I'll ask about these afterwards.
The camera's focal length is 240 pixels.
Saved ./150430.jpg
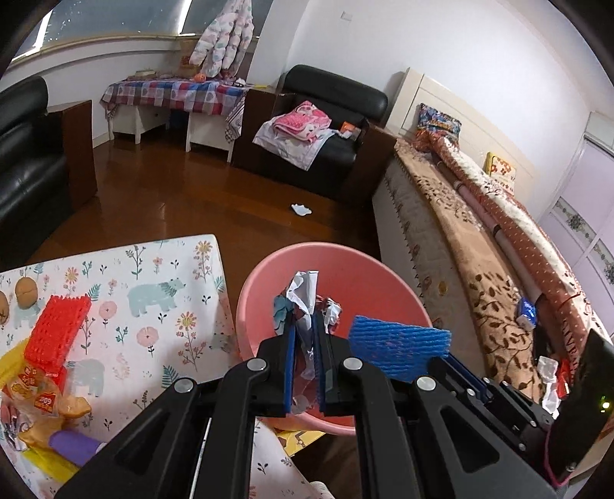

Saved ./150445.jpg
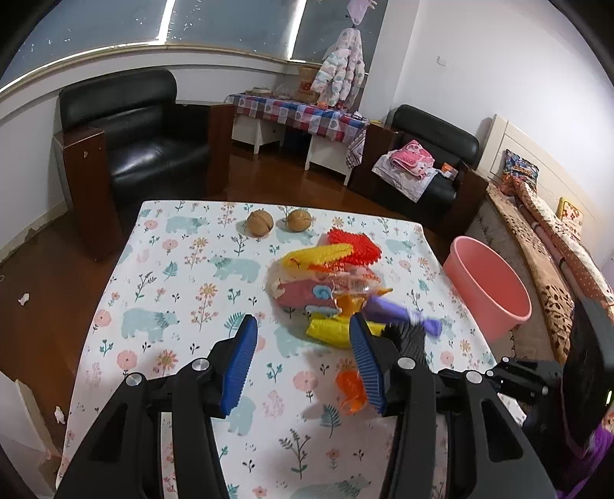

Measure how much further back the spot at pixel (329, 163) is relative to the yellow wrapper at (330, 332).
Behind the yellow wrapper at (330, 332), at a greater camera distance, sits the spot at pixel (329, 163), by 152.3 centimeters.
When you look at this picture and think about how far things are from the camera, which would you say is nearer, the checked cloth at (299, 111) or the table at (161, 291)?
Of the checked cloth at (299, 111) and the table at (161, 291), the one in front from the camera's view is the table.
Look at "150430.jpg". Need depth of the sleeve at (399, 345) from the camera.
The sleeve at (399, 345) lies at roughly 17.5 centimeters from the camera.
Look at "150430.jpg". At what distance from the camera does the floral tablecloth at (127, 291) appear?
The distance between the lens and the floral tablecloth at (127, 291) is 19.8 centimeters.
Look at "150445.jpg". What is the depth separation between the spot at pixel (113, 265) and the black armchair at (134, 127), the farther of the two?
From the camera, the black armchair at (134, 127) is more distant than the spot at pixel (113, 265) by 12.5 centimeters.
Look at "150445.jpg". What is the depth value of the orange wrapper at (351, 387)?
The orange wrapper at (351, 387) lies at roughly 17.7 centimeters from the camera.
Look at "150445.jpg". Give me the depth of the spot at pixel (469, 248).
From the lens, the spot at pixel (469, 248) is about 42.4 centimeters away.
